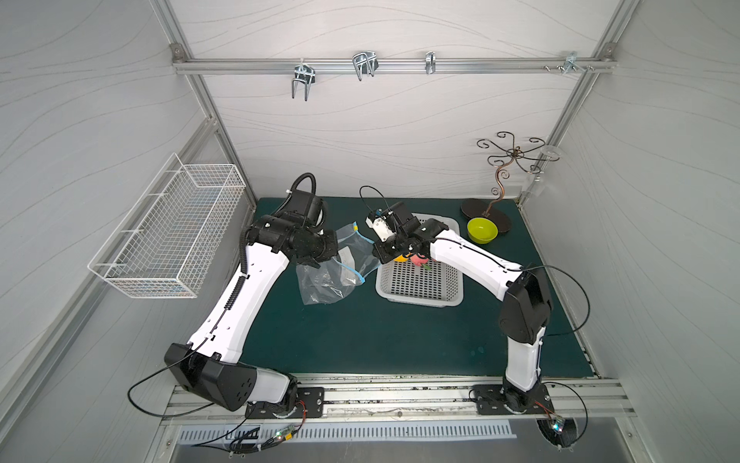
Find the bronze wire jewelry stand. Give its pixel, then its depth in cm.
(471, 209), 119.1 cm
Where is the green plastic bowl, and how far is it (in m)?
(482, 230), 1.118 m
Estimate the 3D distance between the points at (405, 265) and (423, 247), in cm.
41.2
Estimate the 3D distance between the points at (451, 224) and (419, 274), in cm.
21.4
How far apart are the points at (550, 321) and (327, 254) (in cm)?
47.6
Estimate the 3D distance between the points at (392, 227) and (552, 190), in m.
0.743
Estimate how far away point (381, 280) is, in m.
0.888
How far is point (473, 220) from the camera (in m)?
1.103
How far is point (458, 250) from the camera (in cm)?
57.6
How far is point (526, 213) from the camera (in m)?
1.261
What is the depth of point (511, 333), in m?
0.527
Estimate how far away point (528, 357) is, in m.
0.570
